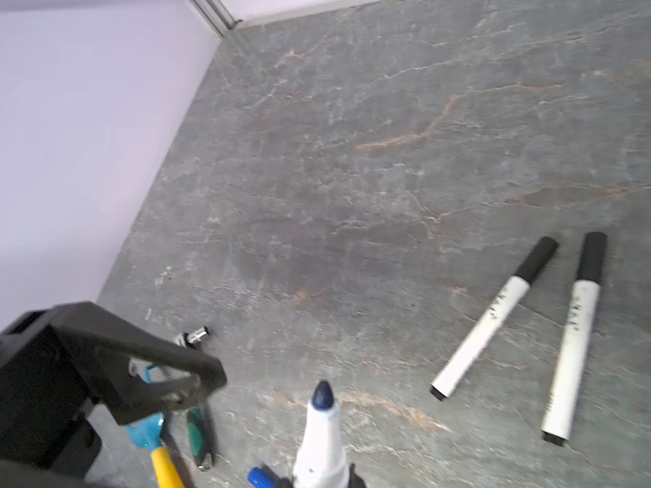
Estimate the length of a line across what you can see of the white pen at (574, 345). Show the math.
Actual span ≈ 13.6 cm
Opposite edges: (553, 442), (600, 232)
Apparent span = sqrt((600 - 553)^2 + (442 - 232)^2) = 215 px
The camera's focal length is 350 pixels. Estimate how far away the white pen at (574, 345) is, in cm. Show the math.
Distance from the camera = focal length * actual span / apparent span = 350 * 13.6 / 215 = 22.1 cm
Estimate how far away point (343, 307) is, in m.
0.345
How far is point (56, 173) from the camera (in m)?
0.556
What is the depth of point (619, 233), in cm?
24.5
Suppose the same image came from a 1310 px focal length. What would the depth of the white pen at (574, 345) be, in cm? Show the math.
Distance from the camera = focal length * actual span / apparent span = 1310 * 13.6 / 215 = 82.9 cm
